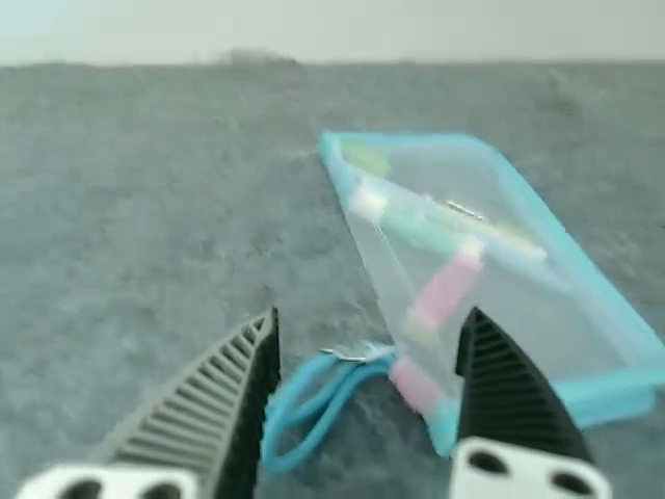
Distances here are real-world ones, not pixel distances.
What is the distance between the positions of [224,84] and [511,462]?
339 millimetres

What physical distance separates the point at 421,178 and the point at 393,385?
13.3cm

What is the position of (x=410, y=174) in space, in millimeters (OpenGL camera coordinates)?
(49, 47, -282)

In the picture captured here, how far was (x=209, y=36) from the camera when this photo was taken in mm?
373

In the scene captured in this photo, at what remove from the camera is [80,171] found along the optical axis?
276mm

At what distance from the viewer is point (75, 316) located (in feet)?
0.696

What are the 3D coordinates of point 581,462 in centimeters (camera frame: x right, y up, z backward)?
(4.2, -3.5, -7.8)

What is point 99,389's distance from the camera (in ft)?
0.626

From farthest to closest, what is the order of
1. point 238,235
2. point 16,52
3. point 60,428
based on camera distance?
point 16,52 → point 238,235 → point 60,428

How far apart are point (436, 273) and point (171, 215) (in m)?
0.144

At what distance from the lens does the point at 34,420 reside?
0.596 ft

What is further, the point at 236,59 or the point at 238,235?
the point at 236,59

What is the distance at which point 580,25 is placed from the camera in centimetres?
42.4

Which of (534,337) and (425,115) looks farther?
(425,115)

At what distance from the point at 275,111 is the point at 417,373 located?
0.711 ft

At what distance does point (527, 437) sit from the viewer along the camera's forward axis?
0.086 meters

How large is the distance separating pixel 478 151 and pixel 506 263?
90mm

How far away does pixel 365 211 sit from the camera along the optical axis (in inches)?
10.20

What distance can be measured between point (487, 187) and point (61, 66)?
0.322 meters

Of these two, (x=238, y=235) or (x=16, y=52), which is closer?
(x=238, y=235)

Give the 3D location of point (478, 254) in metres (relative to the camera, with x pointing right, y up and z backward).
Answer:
(0.077, -0.001, -0.245)

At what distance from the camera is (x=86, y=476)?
0.072 metres

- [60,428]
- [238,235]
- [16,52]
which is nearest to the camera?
[60,428]
